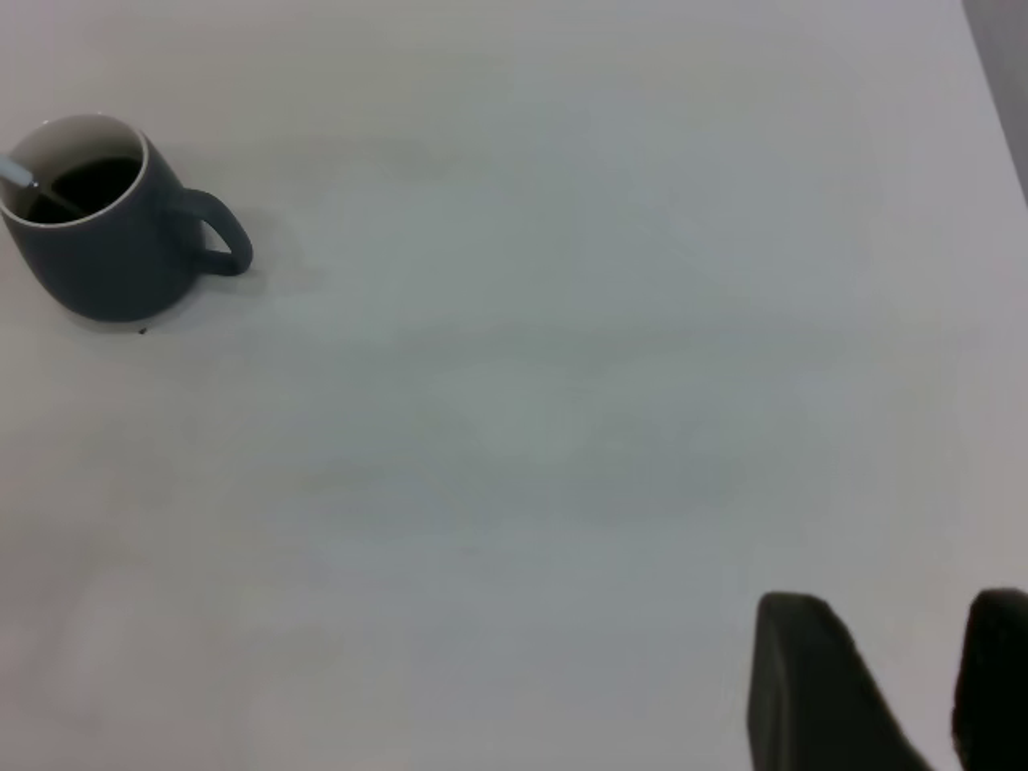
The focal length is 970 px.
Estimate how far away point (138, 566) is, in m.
0.490
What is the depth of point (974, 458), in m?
0.513
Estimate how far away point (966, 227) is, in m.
0.588
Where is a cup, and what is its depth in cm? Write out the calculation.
Position in the image: (105, 241)
Edge pixels: (36, 274), (174, 175)
Span in pixels = √((174 − 36)² + (274 − 175)²) = 170 px
Physical span ≈ 9.3 cm
Distance = focal length × physical span / span in pixels = 970 × 9.3 / 170 = 53.1 cm
